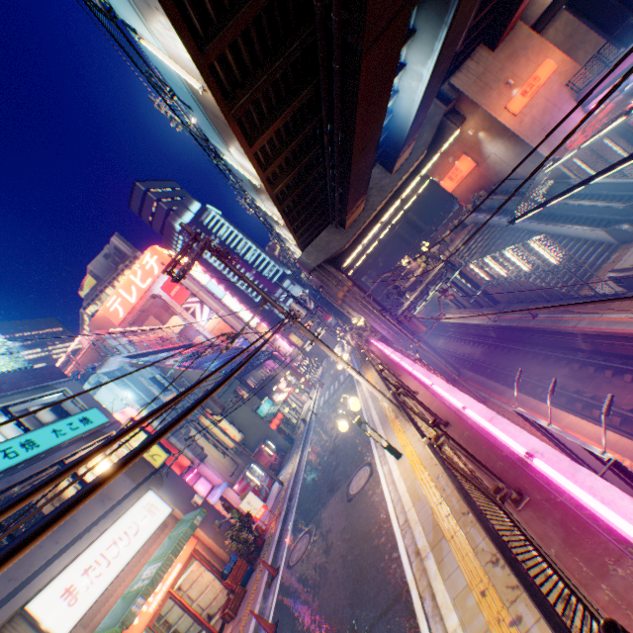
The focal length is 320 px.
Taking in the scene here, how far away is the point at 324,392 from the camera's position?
3353 cm

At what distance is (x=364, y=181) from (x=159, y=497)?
729 inches

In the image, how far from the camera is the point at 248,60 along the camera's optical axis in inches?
291

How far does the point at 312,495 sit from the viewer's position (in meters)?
14.0

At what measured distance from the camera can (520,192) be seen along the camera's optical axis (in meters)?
26.6

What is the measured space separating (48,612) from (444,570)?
10068 millimetres

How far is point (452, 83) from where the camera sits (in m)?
23.4

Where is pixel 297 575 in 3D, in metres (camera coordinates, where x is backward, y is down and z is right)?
(-9.86, 8.06, -0.60)

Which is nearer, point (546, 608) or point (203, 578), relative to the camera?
point (546, 608)

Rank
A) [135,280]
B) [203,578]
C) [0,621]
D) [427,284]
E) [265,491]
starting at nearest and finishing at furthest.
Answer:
[0,621]
[203,578]
[265,491]
[427,284]
[135,280]

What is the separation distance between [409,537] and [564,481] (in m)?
4.27

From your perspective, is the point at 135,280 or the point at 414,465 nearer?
the point at 414,465

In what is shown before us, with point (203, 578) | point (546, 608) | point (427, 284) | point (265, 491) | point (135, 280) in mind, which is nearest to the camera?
point (546, 608)

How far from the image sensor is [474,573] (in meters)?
4.76

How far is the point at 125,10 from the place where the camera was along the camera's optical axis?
621cm

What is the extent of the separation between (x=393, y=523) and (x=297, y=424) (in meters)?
22.1

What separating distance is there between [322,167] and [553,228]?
17274mm

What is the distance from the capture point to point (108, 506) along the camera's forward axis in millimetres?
11328

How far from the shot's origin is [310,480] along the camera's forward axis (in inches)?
621

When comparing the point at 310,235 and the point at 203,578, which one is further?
the point at 310,235

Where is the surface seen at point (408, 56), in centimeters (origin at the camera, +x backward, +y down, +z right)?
(-1403, -1151, 410)

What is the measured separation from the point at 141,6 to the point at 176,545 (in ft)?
48.2

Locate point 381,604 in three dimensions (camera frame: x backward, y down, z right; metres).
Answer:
(-6.15, 5.60, 1.26)
